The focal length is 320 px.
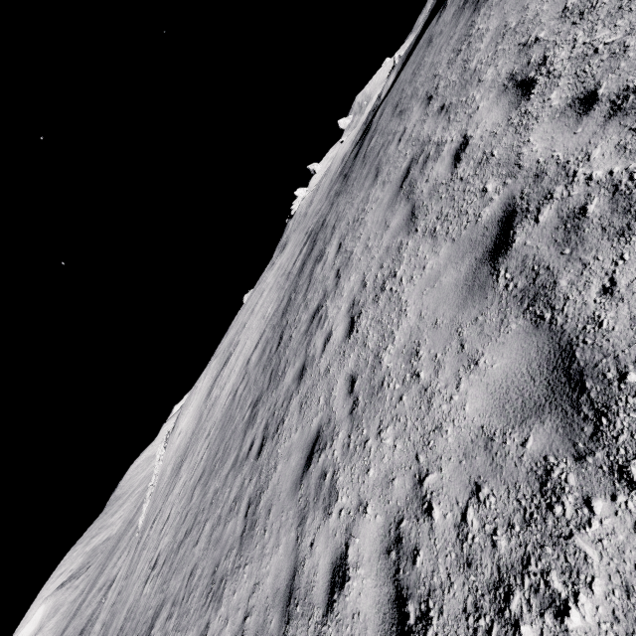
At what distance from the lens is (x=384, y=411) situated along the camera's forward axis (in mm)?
3852

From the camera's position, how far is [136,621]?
13094 millimetres

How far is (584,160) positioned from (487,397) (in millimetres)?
2204

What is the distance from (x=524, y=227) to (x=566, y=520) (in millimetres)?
2437

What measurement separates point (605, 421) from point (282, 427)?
601 centimetres

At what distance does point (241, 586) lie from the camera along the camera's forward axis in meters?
5.39

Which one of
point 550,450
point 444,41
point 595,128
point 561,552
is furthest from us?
point 444,41

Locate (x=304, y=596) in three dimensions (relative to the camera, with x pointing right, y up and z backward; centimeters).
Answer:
(-16, -325, -371)

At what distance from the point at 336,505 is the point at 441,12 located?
1541 centimetres

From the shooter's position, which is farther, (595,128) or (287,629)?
(287,629)

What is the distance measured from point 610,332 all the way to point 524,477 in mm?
1085

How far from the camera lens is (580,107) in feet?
9.93

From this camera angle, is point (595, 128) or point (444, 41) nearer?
point (595, 128)

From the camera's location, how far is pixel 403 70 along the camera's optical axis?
13.7m

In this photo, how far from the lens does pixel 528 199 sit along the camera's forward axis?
3.15 meters

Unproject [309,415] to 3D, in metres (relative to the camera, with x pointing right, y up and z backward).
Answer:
(-0.16, -1.82, -5.91)

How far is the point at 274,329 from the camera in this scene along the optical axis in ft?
44.9

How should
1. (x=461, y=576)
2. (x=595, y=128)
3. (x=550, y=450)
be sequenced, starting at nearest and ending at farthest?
(x=550, y=450)
(x=461, y=576)
(x=595, y=128)

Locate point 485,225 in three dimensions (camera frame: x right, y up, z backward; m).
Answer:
(1.90, 1.05, -3.60)

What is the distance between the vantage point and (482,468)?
2408 millimetres

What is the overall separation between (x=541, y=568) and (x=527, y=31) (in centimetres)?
645

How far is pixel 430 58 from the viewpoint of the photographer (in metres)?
9.37

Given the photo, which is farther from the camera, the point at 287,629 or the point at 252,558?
the point at 252,558
